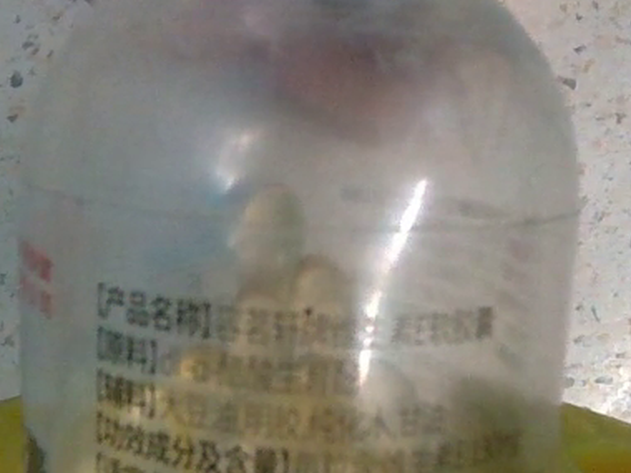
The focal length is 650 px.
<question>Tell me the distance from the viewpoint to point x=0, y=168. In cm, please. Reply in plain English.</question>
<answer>From the viewpoint of this photo, point x=0, y=168 is 14.3 centimeters away.</answer>
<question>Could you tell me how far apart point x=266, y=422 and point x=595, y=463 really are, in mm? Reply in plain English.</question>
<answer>Taking depth into account, point x=266, y=422 and point x=595, y=463 are 45 millimeters apart.</answer>
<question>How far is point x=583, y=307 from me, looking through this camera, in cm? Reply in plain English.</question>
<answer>The distance from the camera to point x=583, y=307 is 15.4 centimeters.</answer>
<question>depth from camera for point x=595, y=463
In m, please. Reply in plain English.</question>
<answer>Point x=595, y=463 lies at roughly 0.074 meters from the camera.</answer>
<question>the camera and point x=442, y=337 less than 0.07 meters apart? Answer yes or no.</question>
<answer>Yes</answer>
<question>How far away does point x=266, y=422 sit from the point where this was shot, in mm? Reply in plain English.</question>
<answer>The distance from the camera to point x=266, y=422 is 47 millimeters.</answer>
